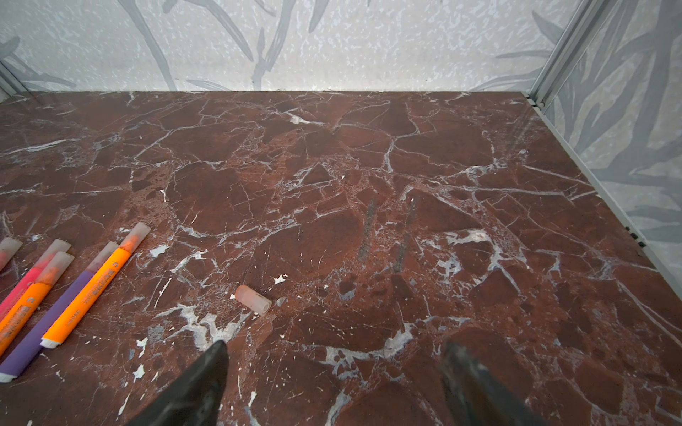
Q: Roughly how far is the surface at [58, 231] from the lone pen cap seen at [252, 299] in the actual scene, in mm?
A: 297mm.
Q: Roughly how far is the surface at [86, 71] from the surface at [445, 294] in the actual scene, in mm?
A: 843mm.
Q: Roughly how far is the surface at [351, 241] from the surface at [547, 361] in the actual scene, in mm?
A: 206mm.
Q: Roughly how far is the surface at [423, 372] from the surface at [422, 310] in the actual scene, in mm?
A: 51mm.
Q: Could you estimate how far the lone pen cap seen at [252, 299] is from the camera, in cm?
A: 24.2cm.
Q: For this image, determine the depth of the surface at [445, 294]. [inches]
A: 9.8in.
